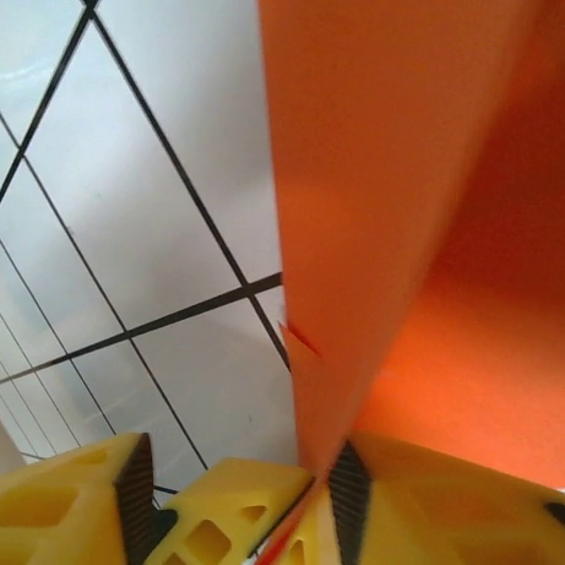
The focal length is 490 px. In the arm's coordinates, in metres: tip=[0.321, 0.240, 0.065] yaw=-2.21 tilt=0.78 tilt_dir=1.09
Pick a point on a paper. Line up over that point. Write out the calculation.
Paper: at (414, 197)
Where the gripper would land: (374, 333)
Error right in the image ≈ 0.004 m
Error up in the image ≈ 0.038 m
Image right, in the arm's axes = (cos(yaw), sin(yaw)) = (cos(-2.21), sin(-2.21)) = (-0.597, -0.803)
Image up, in the arm's axes = (-sin(yaw), cos(yaw)) = (0.803, -0.597)
Move = error right × image right + error up × image up = 0.004 × (-0.597, -0.803) + 0.038 × (0.803, -0.597) = (0.028, -0.026) m
Goal = tip + move = (0.321, 0.240) + (0.028, -0.026) = (0.349, 0.214) m
Length of the move = √(0.028² + (-0.026)²) = 0.038 m
Already lined up (within 0.02 m)? 0.038 ≥ 0.02, so no
